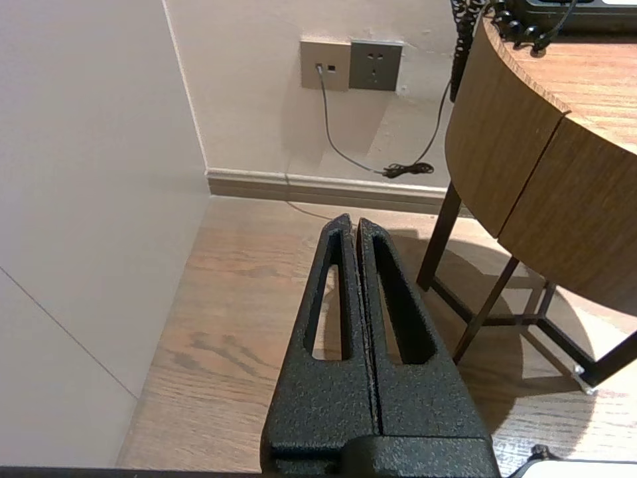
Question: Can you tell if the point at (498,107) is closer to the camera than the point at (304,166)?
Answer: Yes

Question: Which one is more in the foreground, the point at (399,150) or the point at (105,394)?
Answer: The point at (105,394)

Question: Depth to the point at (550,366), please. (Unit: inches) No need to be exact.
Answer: 35in

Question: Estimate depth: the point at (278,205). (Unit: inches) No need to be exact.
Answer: 47in

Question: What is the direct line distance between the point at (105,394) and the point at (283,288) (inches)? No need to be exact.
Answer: 19in

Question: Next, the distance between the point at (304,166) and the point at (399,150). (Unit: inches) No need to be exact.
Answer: 10in

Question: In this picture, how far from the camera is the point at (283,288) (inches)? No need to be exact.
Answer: 40in

